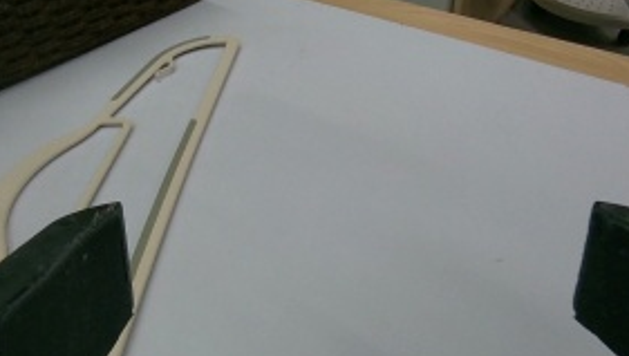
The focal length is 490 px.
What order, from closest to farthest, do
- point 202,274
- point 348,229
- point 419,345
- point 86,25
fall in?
point 419,345, point 202,274, point 348,229, point 86,25

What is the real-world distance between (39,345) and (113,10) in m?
0.45

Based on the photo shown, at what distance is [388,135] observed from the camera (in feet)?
1.12

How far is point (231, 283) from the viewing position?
9.88 inches

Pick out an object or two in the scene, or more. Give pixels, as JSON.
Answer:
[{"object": "flat hanger", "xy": [160, 157]}]

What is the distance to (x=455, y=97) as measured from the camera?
374 mm

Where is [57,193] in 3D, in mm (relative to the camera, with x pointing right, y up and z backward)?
(-165, -10, -307)

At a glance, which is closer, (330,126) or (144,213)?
(144,213)

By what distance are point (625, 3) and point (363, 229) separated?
1.96 meters

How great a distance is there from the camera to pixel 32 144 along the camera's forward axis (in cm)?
34.8

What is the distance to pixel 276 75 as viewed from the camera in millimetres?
410

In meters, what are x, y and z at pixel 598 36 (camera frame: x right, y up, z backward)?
(0.971, 0.481, -1.678)

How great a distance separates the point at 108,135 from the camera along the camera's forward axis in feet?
1.16

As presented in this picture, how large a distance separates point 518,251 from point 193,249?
0.18m

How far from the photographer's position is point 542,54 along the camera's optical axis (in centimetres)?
45.1

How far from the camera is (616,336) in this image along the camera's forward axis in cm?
7.8

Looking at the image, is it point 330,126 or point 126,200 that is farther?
point 330,126
